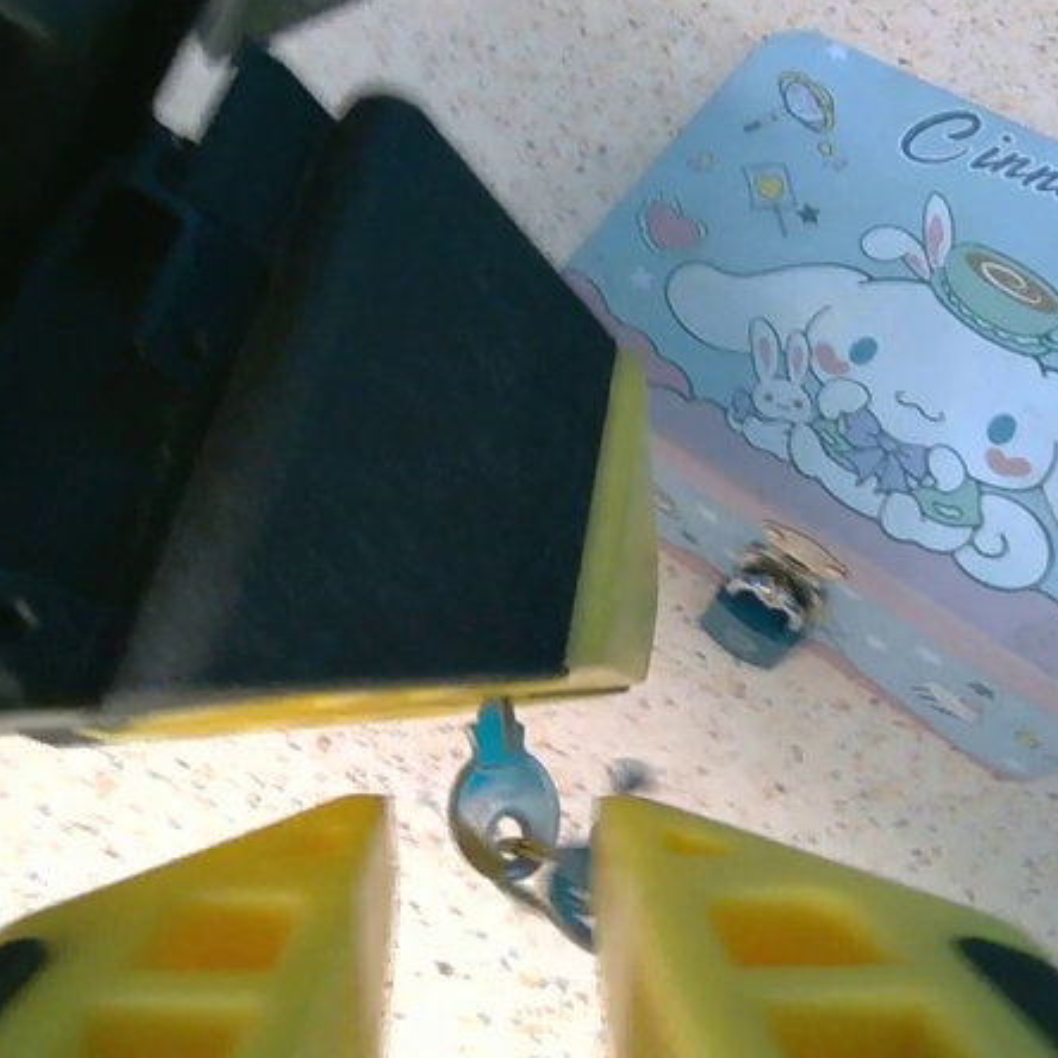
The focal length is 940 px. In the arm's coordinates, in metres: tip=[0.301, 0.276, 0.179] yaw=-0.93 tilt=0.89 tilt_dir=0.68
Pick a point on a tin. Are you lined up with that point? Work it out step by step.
Tin: pixel (906, 391)
Spot straight below the gripper: (524, 891)
Gap right in the image ~ 0.092 m
Gap up in the image ~ 0.103 m
Image right, in the arm's axes = (cos(yaw), sin(yaw)) = (cos(-0.93), sin(-0.93)) = (0.598, -0.802)
Image up, in the arm's axes = (-sin(yaw), cos(yaw)) = (0.802, 0.598)
Move = gap right * image right + gap up * image up = 0.092 * (0.598, -0.802) + 0.103 * (0.802, 0.598) = (0.138, -0.012) m
Target = tip + move = (0.301, 0.276) + (0.138, -0.012) = (0.439, 0.264) m
Length of the move = sqrt(0.138**2 + (-0.012)**2) = 0.139 m
Lined up (within 0.02 m)? 0.139 >= 0.02, so no
